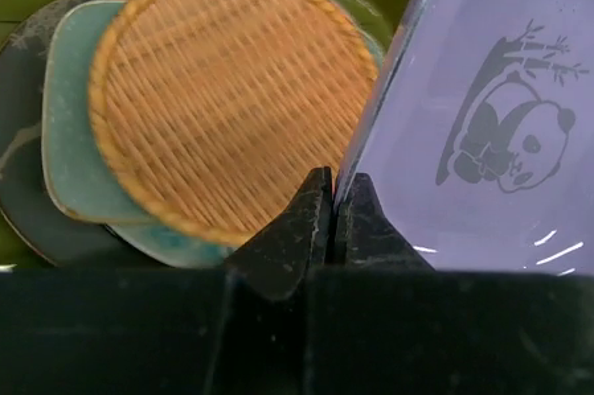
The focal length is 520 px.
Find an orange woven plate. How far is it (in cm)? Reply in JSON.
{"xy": [232, 77], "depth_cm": 30.2}
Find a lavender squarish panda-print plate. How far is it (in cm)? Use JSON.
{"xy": [581, 106], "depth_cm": 18.2}
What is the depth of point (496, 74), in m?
0.163
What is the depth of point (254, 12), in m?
0.319
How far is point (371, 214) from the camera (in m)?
0.106
